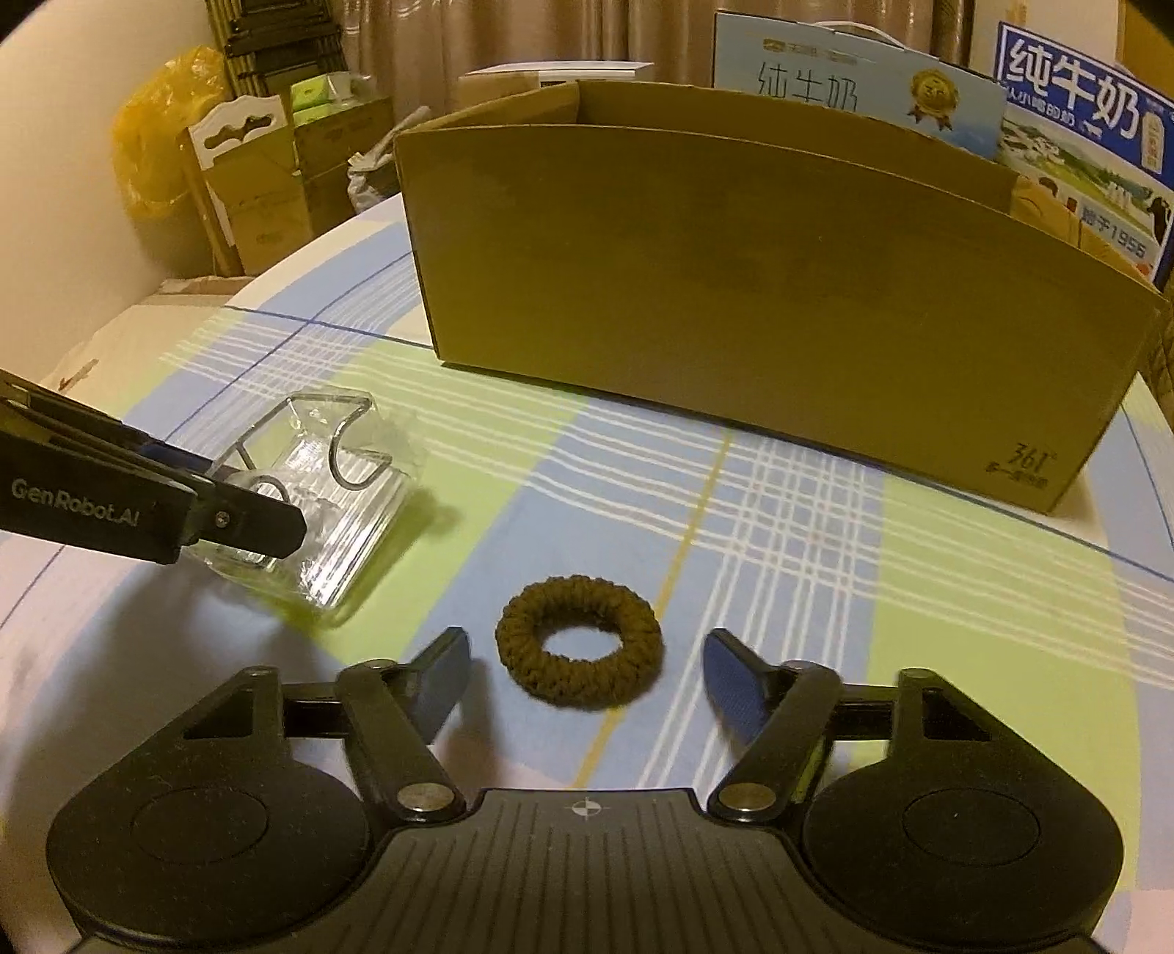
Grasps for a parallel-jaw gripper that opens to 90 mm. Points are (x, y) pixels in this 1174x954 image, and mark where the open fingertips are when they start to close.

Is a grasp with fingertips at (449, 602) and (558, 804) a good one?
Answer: No

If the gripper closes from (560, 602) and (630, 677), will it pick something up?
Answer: No

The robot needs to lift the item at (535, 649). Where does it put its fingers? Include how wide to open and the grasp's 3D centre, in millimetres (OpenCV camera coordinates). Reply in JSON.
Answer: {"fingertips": [[575, 738], [580, 569]], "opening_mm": 60, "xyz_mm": [-3, 43, 167]}

